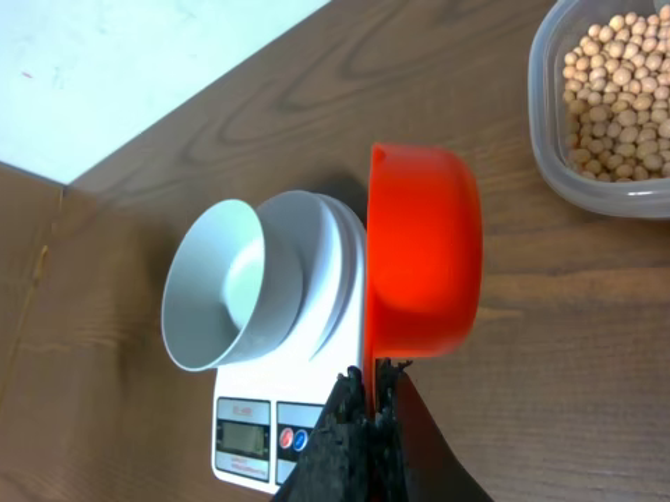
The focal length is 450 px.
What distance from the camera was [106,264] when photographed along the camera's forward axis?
0.693 m

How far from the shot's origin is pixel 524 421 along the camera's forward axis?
22.7 centimetres

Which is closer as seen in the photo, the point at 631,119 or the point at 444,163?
the point at 444,163

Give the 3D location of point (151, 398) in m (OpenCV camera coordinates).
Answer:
(-0.194, 0.156, 0.490)

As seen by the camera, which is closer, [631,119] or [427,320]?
[427,320]

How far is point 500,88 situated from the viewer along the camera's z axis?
0.297 metres

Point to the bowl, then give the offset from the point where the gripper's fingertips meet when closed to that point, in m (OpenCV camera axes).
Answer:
(232, 301), offset (-0.086, 0.006, 0.270)

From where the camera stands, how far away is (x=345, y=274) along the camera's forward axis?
0.299m

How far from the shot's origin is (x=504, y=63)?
0.300m

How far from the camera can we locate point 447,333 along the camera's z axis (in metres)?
0.093

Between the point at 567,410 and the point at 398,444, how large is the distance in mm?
187

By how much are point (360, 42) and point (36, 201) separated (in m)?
0.826

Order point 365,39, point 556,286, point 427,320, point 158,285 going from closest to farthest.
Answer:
point 427,320
point 556,286
point 365,39
point 158,285

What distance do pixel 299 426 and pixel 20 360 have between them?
2.501 ft

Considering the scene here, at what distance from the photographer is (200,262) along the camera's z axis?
1.183ft

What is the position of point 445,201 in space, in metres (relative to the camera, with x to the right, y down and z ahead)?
(0.023, -0.010, 0.093)

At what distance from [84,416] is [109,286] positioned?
17.4 cm

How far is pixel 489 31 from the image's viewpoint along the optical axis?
0.317m

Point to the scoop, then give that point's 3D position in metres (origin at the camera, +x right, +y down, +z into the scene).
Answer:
(423, 251), at (0.018, 0.000, 0.090)
